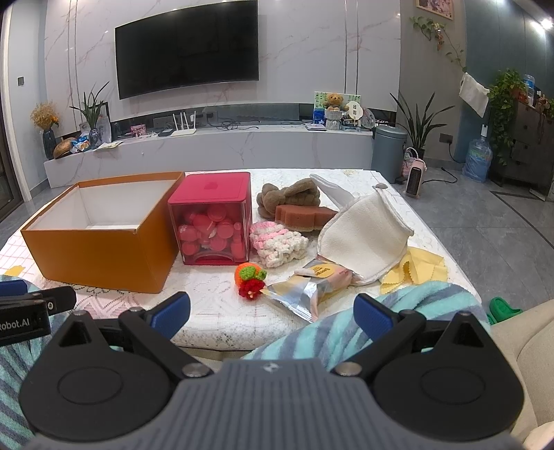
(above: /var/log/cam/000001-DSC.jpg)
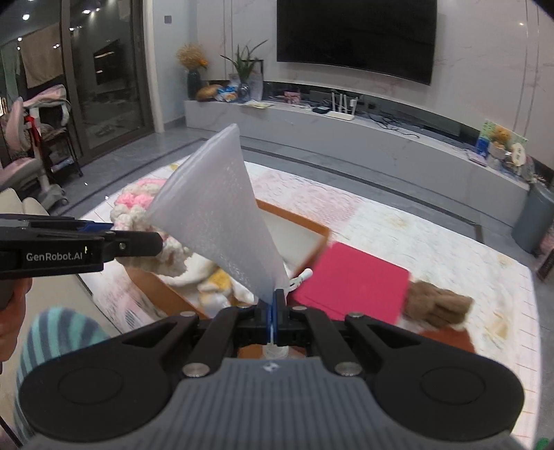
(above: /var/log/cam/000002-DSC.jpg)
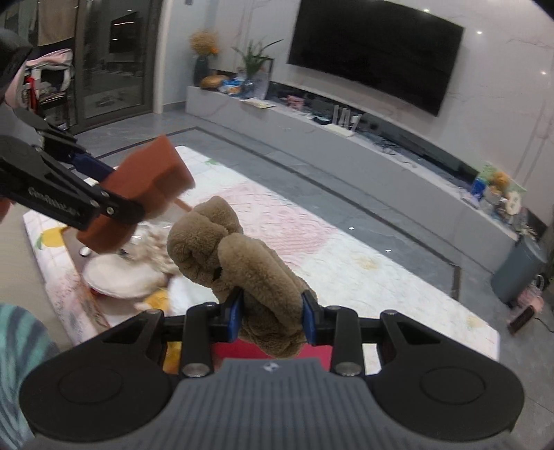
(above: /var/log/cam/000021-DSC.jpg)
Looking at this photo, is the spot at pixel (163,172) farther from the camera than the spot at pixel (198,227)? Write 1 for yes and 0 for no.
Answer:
1
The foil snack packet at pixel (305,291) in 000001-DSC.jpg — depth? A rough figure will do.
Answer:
Approximately 0.3 m.
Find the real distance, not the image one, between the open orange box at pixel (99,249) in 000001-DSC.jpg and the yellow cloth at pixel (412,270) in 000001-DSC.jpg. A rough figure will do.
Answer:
About 0.5 m apart.
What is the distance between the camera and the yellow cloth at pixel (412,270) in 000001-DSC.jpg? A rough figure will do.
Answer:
I'd say 0.3 m.
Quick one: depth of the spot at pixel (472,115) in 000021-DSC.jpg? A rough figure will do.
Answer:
1.2 m.
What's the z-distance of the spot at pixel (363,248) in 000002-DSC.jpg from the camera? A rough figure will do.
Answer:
Depth: 0.5 m.
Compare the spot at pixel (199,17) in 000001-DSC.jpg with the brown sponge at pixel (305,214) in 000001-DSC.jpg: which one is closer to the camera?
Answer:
That's the brown sponge at pixel (305,214) in 000001-DSC.jpg.
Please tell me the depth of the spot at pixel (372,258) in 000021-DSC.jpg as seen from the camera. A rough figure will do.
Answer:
Estimated at 0.6 m.
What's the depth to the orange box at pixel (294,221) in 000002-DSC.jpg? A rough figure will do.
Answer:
I'd say 0.4 m.
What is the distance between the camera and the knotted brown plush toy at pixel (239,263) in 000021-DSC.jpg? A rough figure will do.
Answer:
Roughly 0.1 m.
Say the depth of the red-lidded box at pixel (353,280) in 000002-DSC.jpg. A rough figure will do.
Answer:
Estimated at 0.3 m.
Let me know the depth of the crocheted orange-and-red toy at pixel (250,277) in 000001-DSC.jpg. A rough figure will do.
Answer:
Around 0.3 m.
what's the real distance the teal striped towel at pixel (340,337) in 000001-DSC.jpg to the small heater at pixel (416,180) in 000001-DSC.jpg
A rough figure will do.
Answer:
Around 1.6 m, point to point.
